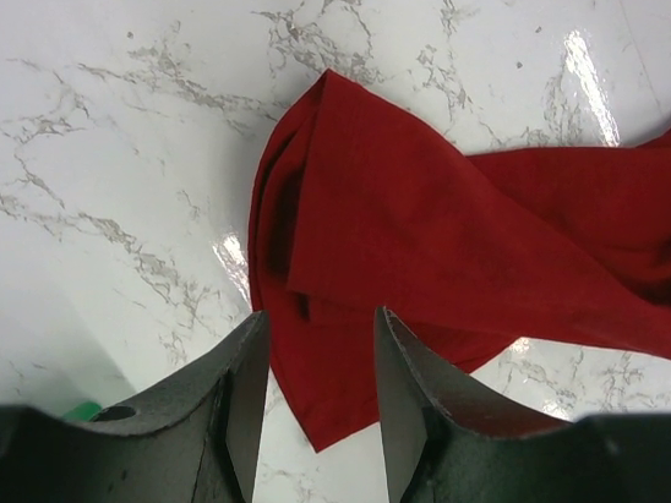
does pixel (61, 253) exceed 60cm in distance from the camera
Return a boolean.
False
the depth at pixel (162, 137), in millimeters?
273mm
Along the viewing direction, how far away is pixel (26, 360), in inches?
11.2in
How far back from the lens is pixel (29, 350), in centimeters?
28.5cm
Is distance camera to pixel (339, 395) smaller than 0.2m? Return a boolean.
False
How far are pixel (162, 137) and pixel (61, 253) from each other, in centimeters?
9.1cm
